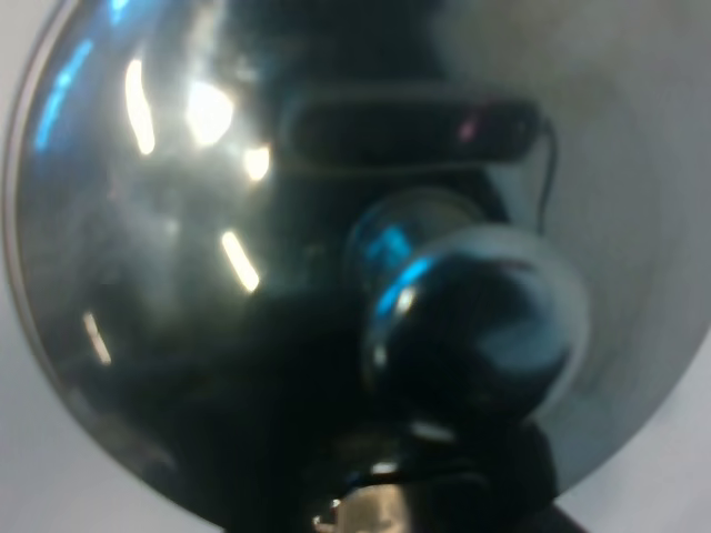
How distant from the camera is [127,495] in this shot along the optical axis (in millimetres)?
265

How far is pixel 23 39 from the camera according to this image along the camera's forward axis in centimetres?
22.2
